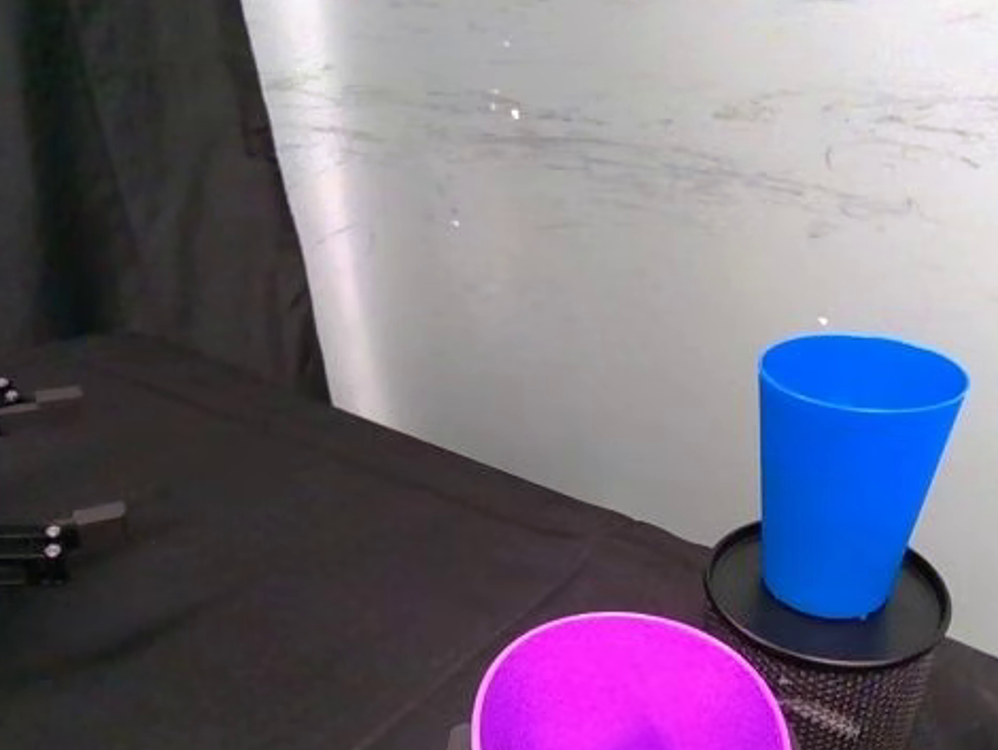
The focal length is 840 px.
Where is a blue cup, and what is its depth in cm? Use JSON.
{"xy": [856, 411], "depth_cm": 23.7}
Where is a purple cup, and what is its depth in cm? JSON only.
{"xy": [631, 742], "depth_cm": 16.6}
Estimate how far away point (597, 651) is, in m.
0.160
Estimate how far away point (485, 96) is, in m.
0.805
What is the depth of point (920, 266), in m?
0.637
